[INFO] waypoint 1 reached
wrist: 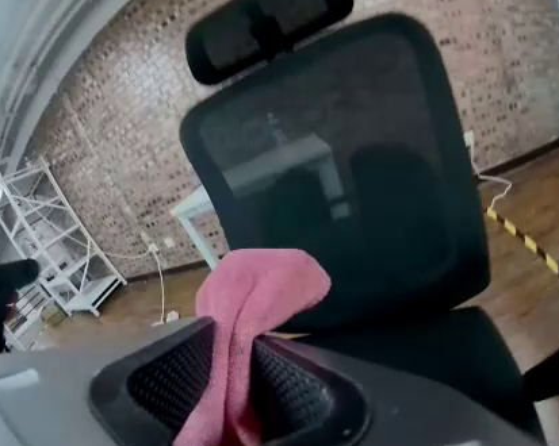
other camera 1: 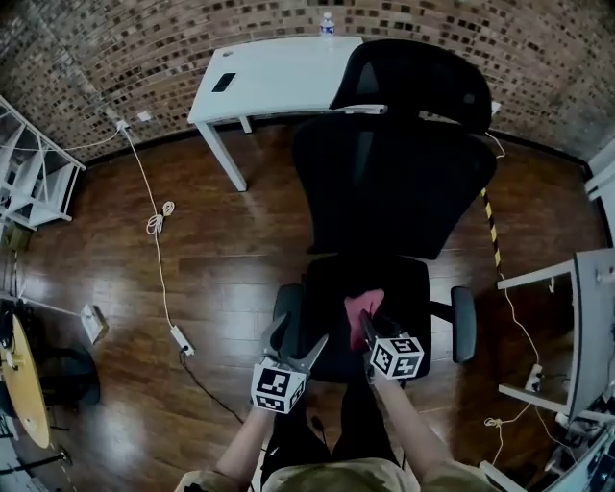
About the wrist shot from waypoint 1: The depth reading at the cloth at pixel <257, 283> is eleven centimetres.
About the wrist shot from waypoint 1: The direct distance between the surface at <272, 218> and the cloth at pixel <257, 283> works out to twenty-five centimetres.
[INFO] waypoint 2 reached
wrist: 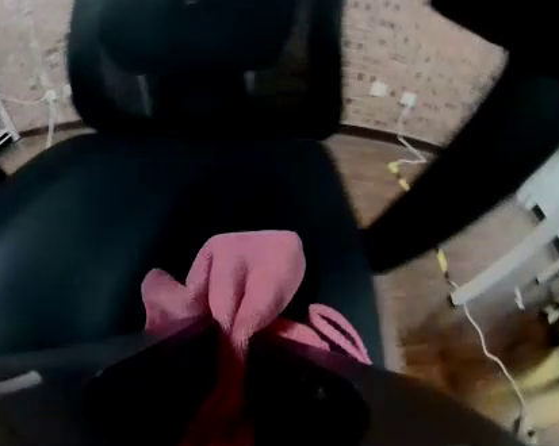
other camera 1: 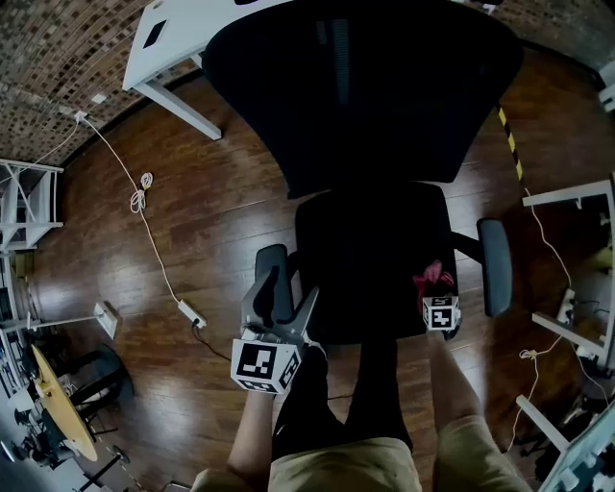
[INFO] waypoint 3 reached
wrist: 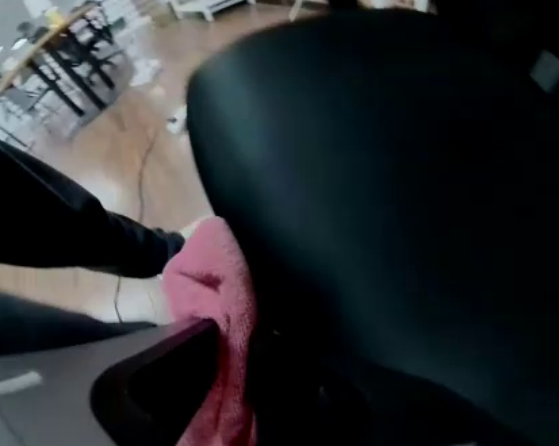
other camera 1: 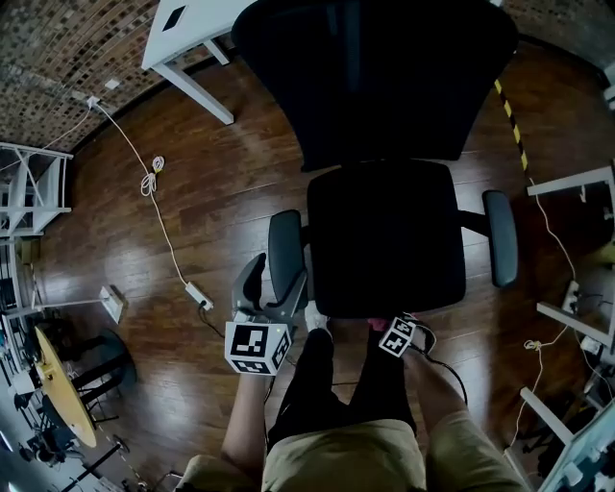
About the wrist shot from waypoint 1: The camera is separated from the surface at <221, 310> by ten centimetres.
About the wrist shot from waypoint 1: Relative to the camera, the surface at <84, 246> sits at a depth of one hundred eighty-four centimetres.
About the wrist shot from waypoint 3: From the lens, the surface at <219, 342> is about nine centimetres away.
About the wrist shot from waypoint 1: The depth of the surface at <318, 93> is thirty-one centimetres.
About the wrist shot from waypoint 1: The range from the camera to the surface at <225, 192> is thirty-eight centimetres.
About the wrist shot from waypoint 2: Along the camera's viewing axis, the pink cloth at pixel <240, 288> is eleven centimetres out.
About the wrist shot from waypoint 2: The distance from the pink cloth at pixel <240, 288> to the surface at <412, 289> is eighty-seven centimetres.
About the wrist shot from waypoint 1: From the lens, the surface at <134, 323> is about one hundred forty-one centimetres away.
